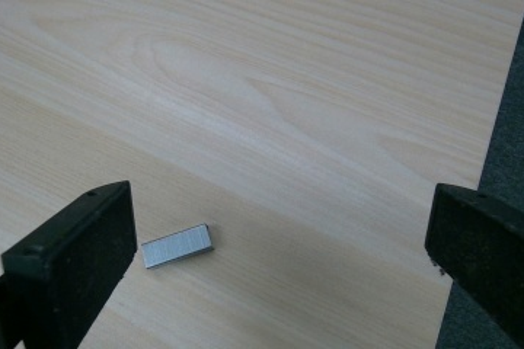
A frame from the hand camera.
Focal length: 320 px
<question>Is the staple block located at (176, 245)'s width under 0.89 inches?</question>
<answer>Yes.</answer>
